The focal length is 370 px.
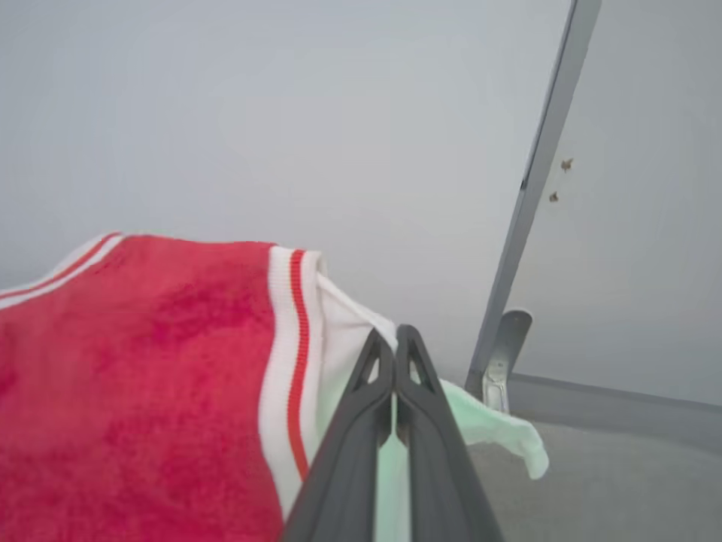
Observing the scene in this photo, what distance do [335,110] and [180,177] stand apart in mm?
162

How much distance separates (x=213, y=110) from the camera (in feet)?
1.000

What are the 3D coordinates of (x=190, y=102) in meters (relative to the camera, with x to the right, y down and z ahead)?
(-0.136, -0.135, 0.302)

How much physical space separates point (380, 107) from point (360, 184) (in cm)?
7.0

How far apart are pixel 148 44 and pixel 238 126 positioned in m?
0.082

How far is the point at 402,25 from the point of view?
0.250 meters

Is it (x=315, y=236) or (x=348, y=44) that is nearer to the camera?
(x=348, y=44)

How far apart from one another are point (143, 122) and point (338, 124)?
165mm

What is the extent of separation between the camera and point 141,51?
11.09 inches

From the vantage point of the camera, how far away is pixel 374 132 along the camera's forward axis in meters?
0.301

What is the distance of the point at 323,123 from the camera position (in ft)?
0.986

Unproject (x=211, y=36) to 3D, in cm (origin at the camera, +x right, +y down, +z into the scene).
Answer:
(-10.8, -16.9, 27.0)

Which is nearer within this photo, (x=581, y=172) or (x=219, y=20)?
(x=219, y=20)

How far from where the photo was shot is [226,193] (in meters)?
0.356

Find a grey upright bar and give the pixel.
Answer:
(533,189)

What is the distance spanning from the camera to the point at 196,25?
0.267 metres

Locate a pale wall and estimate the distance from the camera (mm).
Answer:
(210, 113), 307 mm

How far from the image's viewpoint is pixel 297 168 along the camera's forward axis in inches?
12.97
